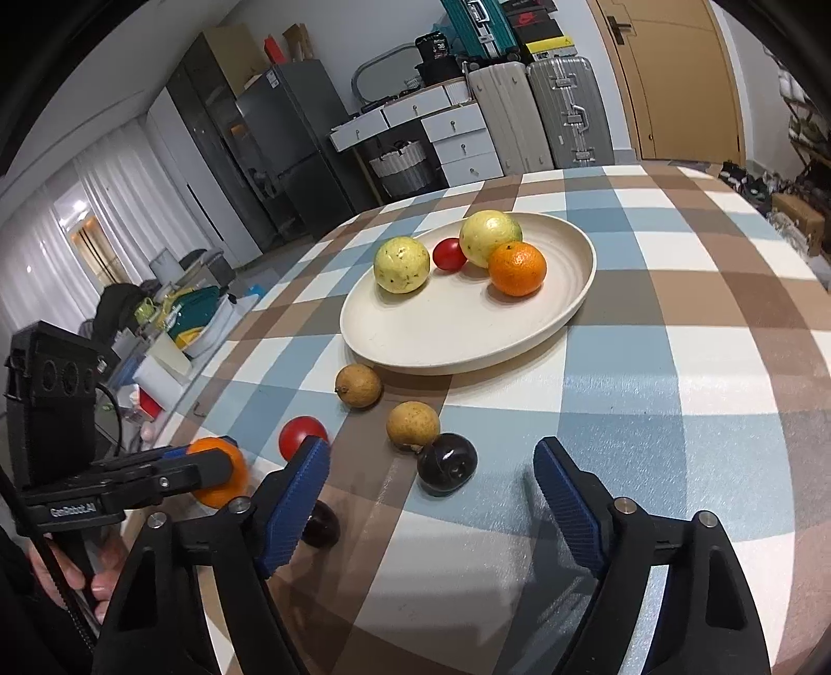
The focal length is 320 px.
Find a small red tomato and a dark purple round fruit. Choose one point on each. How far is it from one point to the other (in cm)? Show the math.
Small red tomato: at (292, 434), depth: about 17.0 cm
Dark purple round fruit: at (448, 460), depth: about 13.3 cm
Offset in the image plane: about 8.8 cm
Depth offset = 17.0 - 13.3 = 3.7 cm
Total distance = sqrt(offset in the image plane^2 + depth offset^2) = sqrt(8.8^2 + 3.7^2) = 9.5 cm
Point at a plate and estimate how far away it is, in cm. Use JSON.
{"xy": [457, 324], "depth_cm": 22.4}
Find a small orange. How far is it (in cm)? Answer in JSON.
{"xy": [518, 268], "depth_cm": 19.8}
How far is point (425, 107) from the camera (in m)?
1.377
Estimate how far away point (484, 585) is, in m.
0.106
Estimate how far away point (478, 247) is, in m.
0.228
